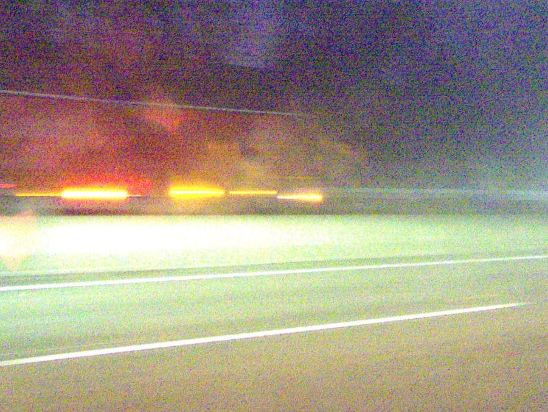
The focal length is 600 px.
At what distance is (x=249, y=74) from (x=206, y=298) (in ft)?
174

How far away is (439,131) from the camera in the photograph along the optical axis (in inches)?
2097

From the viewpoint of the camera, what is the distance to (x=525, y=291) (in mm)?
8424

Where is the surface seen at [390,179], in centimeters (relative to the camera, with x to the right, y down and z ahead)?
(919, -202, 4666)

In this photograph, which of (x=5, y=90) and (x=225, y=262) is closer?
(x=225, y=262)

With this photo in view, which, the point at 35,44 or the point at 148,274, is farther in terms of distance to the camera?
the point at 35,44

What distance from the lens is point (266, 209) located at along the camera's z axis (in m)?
12.2

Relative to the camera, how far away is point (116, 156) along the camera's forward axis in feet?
74.7

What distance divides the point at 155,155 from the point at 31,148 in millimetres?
5073

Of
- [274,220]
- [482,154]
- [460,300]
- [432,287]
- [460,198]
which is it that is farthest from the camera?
[482,154]

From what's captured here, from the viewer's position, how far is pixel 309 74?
61822 mm

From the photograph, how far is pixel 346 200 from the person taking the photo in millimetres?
14678

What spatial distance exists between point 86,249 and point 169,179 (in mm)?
13321

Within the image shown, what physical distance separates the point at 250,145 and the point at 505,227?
12508mm

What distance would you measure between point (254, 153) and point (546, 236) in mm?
12787

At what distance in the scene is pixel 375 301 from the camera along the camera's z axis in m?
7.71

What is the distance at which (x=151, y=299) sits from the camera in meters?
7.90

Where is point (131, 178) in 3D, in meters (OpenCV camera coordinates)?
(-5.34, -1.02, 23.02)

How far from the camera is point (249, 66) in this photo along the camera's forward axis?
58993 millimetres

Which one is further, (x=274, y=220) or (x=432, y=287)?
(x=274, y=220)

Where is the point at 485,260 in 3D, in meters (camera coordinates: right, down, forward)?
(4.35, 1.07, 12.11)

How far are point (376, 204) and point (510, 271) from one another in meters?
5.59

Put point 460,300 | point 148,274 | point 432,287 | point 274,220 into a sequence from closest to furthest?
1. point 460,300
2. point 432,287
3. point 148,274
4. point 274,220
